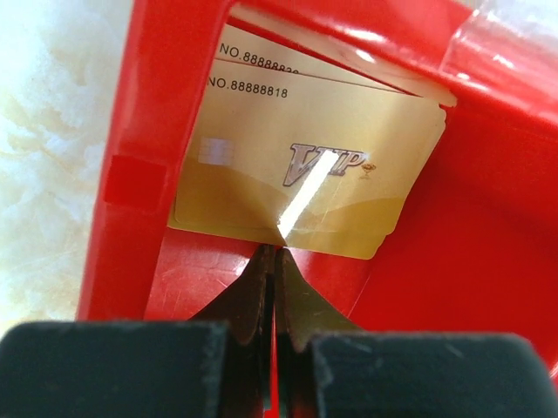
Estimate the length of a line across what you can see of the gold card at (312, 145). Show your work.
Real span ~ 5.8 cm
Opposite edges: (296, 235), (325, 80)
Span in the image = sqrt((325 - 296)**2 + (235 - 80)**2) = 158 px
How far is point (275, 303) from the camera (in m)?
0.093
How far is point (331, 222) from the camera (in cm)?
14.6
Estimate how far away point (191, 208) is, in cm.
13.2
